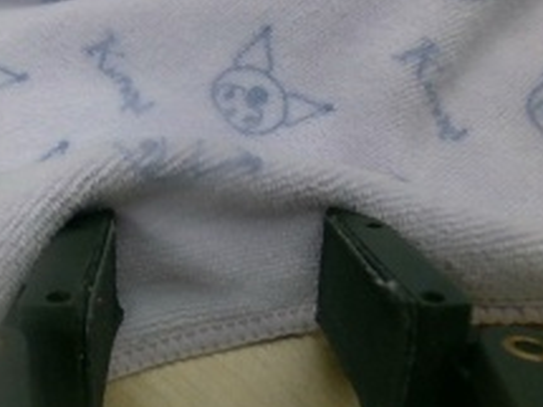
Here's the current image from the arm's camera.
Check which of the surface at (349, 97) and the surface at (306, 309) is farther from the camera. The surface at (349, 97).
In this image, which is closer: the surface at (440, 307) or the surface at (420, 34)? The surface at (440, 307).
camera-to-surface at (531, 34) minus camera-to-surface at (385, 193)? About 5.5 centimeters.
what is distance of the surface at (268, 355) to the camera About 10.6 centimeters.
How distant is the surface at (385, 193) from the surface at (349, 97)? About 4.4 centimeters.
